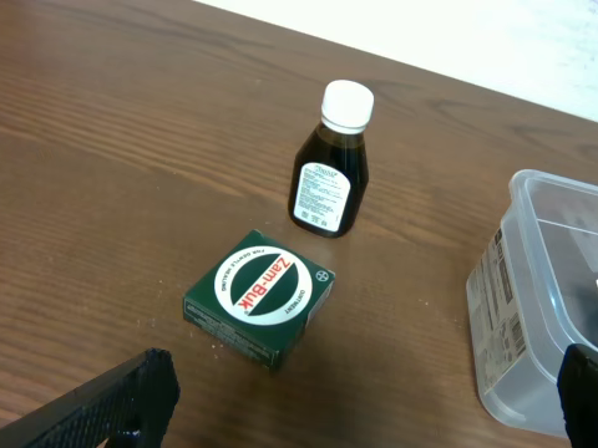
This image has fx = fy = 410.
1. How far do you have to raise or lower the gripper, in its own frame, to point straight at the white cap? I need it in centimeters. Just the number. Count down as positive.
-3.2
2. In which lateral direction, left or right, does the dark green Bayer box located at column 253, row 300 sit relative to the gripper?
left
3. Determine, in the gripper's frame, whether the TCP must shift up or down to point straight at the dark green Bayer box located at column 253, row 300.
down
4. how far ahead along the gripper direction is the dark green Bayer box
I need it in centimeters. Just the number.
11.6
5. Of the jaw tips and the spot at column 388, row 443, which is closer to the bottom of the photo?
the spot at column 388, row 443
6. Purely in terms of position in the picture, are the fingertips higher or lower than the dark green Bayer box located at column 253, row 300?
lower
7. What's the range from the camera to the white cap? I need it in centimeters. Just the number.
24.2
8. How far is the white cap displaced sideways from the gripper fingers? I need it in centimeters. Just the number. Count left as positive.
+0.6
